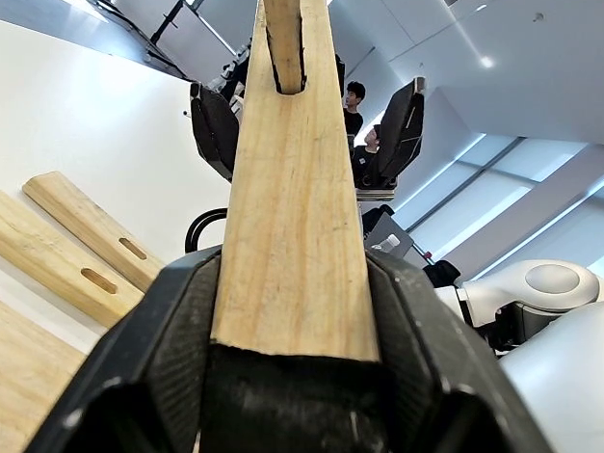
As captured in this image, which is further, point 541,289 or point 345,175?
point 541,289

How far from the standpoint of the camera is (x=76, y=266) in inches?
9.52

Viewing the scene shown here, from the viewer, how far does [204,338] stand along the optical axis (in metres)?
0.070

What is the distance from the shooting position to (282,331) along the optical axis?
2.85 inches

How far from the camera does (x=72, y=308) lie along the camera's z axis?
23.5 centimetres

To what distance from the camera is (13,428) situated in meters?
0.141

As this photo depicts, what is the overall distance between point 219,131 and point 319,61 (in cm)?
5.4

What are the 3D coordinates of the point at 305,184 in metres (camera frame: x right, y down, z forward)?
(0.001, -0.014, 0.098)

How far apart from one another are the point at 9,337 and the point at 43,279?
67mm

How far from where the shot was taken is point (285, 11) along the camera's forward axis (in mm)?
96

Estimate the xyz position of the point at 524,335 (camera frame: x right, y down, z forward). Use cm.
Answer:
(21.9, 10.8, 28.4)

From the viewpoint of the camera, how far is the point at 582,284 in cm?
27.1

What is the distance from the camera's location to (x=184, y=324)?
6.1cm

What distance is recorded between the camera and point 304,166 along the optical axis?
10.2 cm

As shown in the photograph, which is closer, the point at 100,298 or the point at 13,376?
the point at 13,376

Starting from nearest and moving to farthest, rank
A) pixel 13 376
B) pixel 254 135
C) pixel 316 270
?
pixel 316 270 → pixel 254 135 → pixel 13 376

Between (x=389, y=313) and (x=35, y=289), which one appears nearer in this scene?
(x=389, y=313)

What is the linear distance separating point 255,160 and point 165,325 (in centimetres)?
6.6

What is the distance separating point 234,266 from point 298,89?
3.09 inches

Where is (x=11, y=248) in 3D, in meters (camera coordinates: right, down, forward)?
(-0.219, 0.016, 0.217)

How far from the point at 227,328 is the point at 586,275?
0.355m

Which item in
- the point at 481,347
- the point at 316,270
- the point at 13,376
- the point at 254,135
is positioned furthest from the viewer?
the point at 13,376
